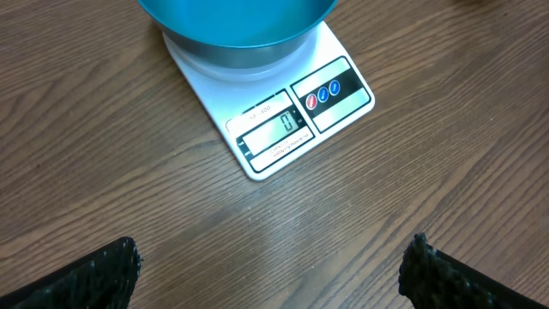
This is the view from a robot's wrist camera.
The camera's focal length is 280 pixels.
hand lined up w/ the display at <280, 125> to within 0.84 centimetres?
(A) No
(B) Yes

(A)

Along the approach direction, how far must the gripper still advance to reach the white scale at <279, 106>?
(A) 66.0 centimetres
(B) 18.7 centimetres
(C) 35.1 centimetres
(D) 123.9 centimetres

(B)

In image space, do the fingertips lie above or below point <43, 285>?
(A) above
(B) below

(A)

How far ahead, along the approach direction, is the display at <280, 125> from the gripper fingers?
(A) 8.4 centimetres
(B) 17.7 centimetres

(B)

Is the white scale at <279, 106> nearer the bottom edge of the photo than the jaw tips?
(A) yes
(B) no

(B)

